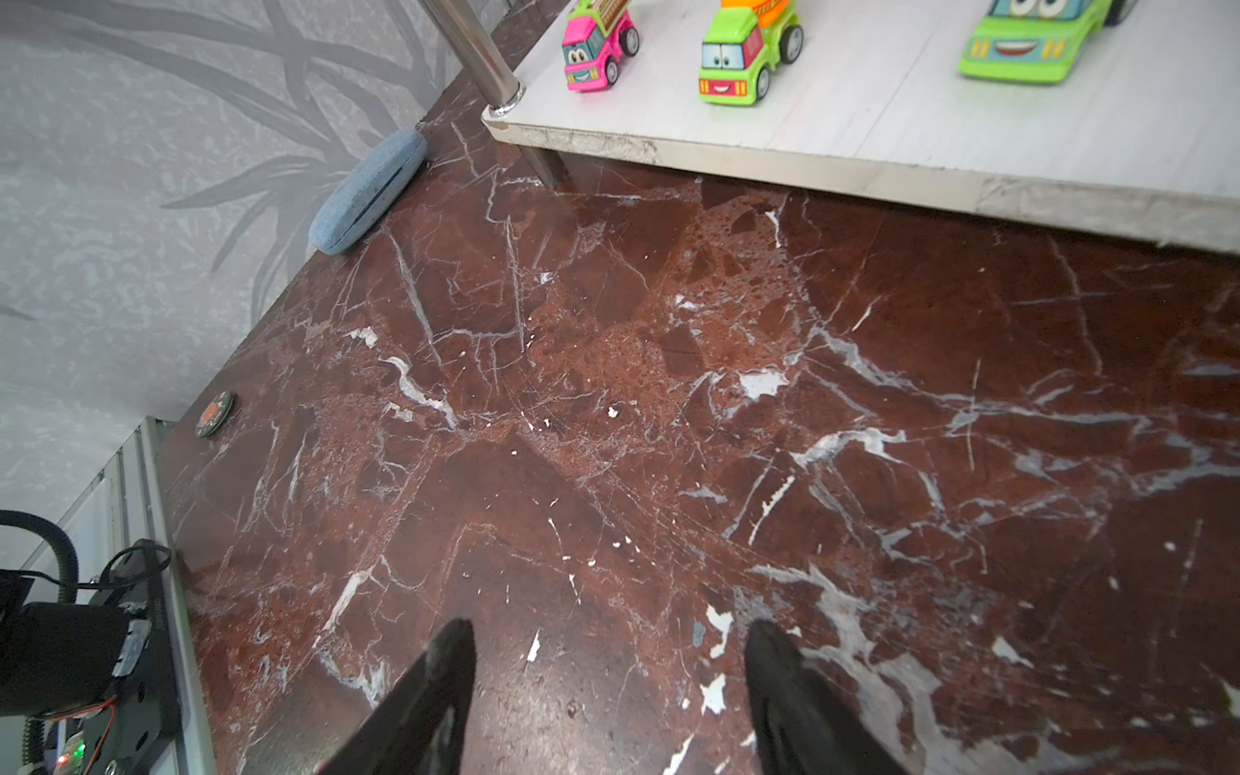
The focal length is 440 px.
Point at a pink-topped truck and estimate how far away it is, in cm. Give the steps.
Position in the image: (600, 36)
Opposite edges: (562, 45), (639, 45)
Size in pixels = 639 - 562 = 77 px
Real size ~ 4.6 cm
Distance from the camera = focal length * real size / size in pixels = 440 * 4.6 / 77 = 26.3 cm
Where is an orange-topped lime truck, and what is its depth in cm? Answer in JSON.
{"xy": [755, 36], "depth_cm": 17.9}
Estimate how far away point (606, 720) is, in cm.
17.8
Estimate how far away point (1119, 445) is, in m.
0.145
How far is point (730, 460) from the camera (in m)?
0.200
